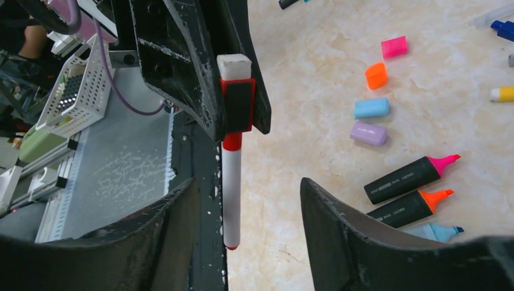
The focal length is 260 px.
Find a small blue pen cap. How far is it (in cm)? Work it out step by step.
Location: (370, 108)
Edge pixels: (354, 109), (388, 106)
Apparent size = √((388 - 354)² + (109 - 106)²) = 34 px
Actual size ≈ 4.0 cm
Depth = focal length · actual size / apparent size = 260 · 4.0 / 34 = 30.6 cm
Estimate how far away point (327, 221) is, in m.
0.093
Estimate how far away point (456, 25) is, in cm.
33.3
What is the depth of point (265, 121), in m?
0.108
